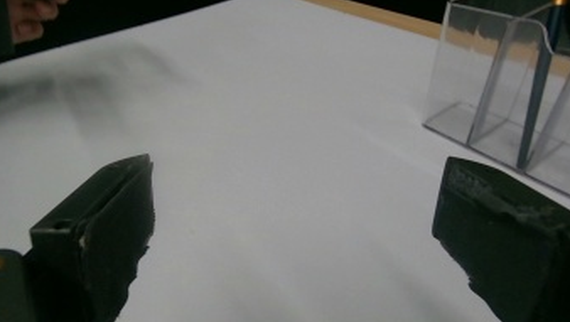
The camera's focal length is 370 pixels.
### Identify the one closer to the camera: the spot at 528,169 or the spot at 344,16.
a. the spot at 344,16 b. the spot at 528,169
b

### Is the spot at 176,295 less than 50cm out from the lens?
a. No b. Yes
b

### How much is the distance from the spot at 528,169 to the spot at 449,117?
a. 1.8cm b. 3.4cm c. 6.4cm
c

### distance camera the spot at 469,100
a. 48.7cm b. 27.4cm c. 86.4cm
b

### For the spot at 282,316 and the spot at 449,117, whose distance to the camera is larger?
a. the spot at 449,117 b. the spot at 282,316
a

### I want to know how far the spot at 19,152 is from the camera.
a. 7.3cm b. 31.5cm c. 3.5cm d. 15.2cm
b

